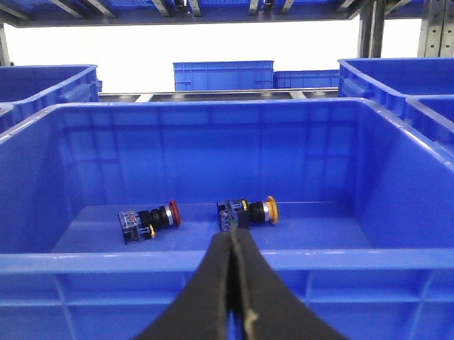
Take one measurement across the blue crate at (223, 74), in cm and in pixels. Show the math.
Real size ≈ 42.3 cm
Edges: (175, 76), (272, 74)
Size in the image = sqrt((272 - 175)^2 + (76 - 74)^2) = 97 px
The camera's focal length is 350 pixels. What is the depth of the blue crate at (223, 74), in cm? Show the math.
Distance from the camera = focal length * real size / size in the image = 350 * 42.3 / 97 = 152.6 cm
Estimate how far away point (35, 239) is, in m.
0.405
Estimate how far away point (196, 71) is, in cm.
150.3
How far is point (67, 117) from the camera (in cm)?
47.6
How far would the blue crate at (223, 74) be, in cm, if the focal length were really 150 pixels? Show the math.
Distance from the camera = focal length * real size / size in the image = 150 * 42.3 / 97 = 65.4 cm
